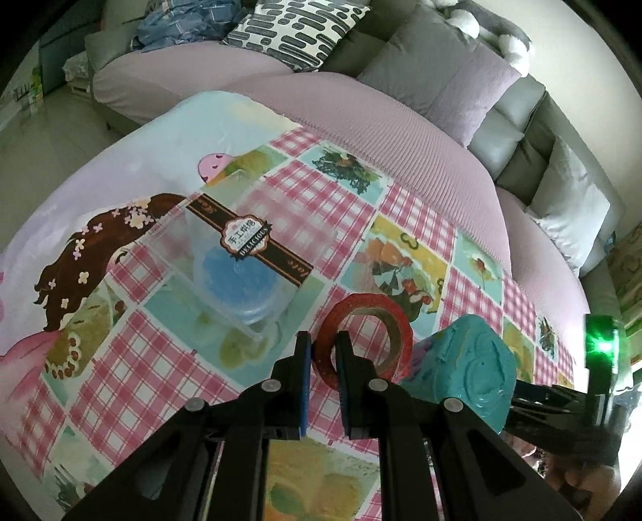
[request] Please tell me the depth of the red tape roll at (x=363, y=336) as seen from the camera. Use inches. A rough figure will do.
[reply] roughly 8 inches
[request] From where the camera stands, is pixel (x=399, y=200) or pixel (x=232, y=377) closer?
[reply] pixel (x=232, y=377)
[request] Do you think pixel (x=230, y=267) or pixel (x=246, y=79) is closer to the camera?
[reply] pixel (x=230, y=267)
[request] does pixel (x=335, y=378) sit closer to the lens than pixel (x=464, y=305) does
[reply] yes
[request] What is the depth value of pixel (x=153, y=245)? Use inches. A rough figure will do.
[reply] roughly 7 inches
